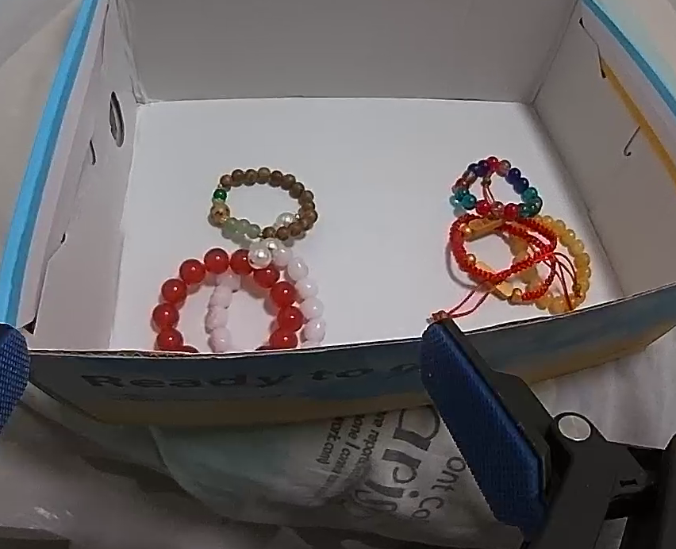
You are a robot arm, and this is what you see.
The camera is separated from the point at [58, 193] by 15.1 centimetres.
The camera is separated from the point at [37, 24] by 36.8 centimetres.
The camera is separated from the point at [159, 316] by 23.2 centimetres.
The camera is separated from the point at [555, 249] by 28.1 centimetres.
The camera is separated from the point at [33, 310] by 13.2 centimetres.
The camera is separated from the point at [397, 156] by 32.4 centimetres.
